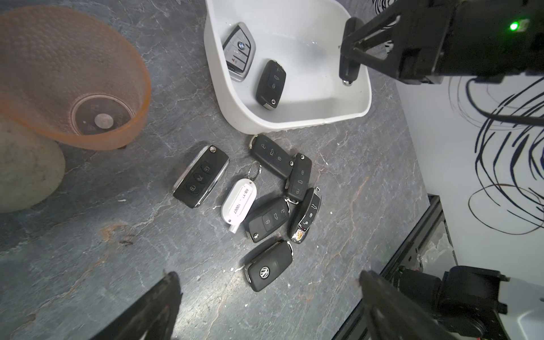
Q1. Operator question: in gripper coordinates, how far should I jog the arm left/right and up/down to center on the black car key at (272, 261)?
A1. Right: 0.2 inches and down: 4.3 inches.

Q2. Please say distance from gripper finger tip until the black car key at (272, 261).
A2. 5.8 inches.

